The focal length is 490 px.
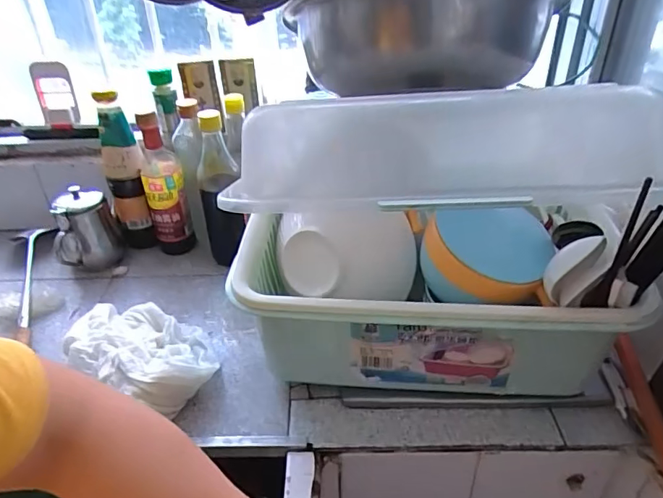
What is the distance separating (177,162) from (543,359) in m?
0.584

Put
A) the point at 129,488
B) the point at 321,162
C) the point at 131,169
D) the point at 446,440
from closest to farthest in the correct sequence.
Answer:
the point at 129,488, the point at 321,162, the point at 446,440, the point at 131,169

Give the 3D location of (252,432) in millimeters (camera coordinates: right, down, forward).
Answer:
(-89, 205, 553)

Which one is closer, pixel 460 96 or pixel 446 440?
pixel 460 96

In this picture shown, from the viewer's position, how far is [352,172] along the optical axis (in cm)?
50.6

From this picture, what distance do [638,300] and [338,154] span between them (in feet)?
1.021

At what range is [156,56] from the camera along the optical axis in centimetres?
86.8

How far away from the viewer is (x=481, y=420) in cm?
56.1

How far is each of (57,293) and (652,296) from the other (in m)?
0.762

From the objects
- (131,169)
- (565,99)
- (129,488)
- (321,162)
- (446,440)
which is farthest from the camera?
(131,169)

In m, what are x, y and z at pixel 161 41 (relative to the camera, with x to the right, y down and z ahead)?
(-0.294, -0.357, 0.838)

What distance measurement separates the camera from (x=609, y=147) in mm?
458

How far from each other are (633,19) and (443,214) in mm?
430

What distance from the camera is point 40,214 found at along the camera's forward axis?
2.875 ft

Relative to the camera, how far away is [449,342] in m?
0.505

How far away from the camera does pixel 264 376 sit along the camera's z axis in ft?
2.011

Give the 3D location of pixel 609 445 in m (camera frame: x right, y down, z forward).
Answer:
(0.297, 0.209, 0.538)

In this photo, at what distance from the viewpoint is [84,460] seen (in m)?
0.303

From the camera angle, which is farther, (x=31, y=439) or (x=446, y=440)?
(x=446, y=440)

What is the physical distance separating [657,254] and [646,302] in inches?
2.04

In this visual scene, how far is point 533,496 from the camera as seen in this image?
590mm

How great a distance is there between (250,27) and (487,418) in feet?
2.044

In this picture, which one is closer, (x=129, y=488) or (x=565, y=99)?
(x=129, y=488)
